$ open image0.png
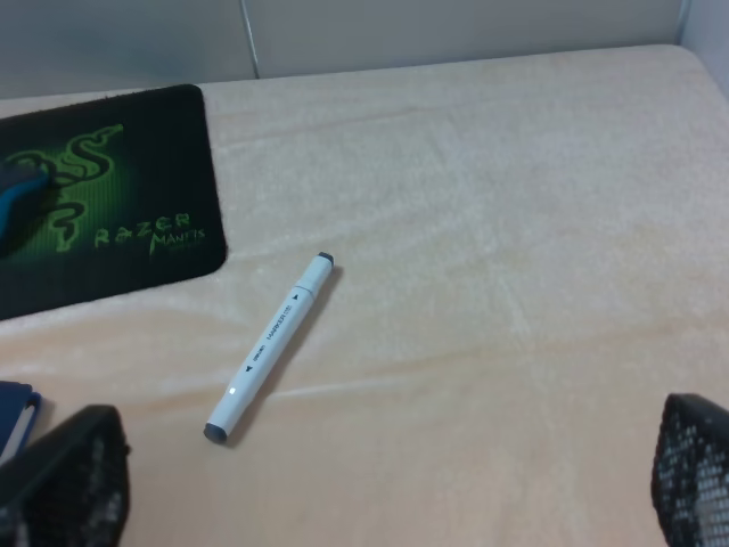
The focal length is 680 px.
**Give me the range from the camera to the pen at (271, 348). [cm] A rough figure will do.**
42 cm

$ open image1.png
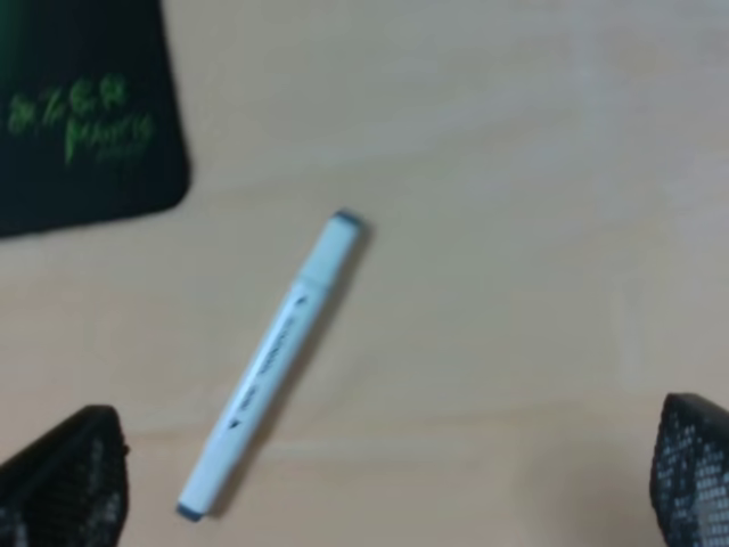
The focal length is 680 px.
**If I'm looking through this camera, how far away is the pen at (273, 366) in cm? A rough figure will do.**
30 cm

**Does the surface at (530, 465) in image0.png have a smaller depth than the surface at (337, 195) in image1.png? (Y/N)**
N

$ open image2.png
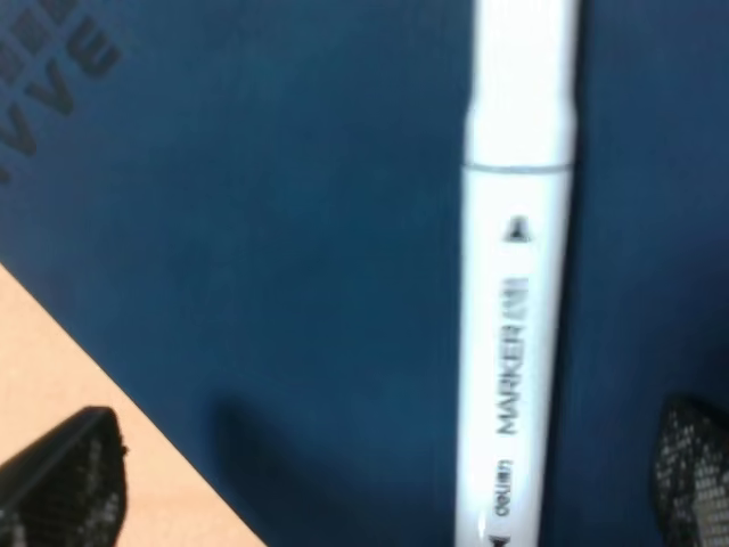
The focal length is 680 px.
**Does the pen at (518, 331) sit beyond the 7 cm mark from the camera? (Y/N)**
Y

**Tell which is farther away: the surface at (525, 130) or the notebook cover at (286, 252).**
The notebook cover at (286, 252)

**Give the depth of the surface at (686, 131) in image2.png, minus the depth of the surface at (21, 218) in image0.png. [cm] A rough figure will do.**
-40 cm

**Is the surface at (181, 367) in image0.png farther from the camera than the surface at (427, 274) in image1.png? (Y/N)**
Y

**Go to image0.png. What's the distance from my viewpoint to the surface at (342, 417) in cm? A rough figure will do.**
41 cm

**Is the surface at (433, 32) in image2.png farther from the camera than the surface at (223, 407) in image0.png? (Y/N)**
N

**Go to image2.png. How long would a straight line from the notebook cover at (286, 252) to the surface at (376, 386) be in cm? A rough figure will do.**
3 cm

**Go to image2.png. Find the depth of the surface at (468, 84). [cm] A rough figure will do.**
12 cm

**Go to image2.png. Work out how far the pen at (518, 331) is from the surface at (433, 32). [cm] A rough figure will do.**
5 cm

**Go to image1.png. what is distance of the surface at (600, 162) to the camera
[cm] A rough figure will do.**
32 cm

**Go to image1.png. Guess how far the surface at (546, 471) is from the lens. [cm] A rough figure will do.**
31 cm

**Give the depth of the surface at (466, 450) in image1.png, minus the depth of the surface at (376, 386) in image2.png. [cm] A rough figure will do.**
16 cm

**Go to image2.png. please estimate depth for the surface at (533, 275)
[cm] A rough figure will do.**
11 cm

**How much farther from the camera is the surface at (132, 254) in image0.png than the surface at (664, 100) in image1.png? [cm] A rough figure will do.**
17 cm

